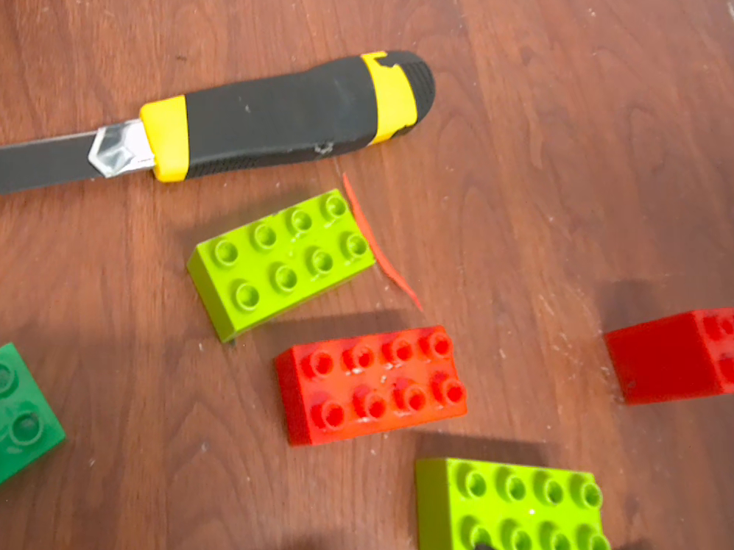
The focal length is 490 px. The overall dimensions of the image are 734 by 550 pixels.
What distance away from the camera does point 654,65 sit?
0.367 metres

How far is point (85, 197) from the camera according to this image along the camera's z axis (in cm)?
16.4

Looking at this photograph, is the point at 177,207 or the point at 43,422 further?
the point at 177,207

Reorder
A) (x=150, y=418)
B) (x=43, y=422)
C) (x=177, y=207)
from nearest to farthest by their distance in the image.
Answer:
(x=43, y=422), (x=150, y=418), (x=177, y=207)

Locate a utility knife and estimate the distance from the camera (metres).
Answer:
(257, 128), 0.193 metres

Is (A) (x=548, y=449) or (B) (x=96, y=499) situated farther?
(A) (x=548, y=449)

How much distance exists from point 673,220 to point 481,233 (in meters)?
0.127

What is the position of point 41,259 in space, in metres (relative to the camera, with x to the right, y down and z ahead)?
(-0.112, -0.005, 0.150)

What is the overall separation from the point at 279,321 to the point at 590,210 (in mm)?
183

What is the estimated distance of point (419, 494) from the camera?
19.6cm

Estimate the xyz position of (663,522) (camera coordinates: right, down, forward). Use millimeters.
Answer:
(119, 98, 251)

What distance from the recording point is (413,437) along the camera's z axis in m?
0.204

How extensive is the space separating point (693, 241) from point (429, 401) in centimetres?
21.0

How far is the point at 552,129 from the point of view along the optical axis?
0.994 feet

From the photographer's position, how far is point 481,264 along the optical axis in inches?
9.78

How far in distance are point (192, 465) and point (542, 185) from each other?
0.215 metres

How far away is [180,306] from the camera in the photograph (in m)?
0.171

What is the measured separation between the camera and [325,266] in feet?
0.603
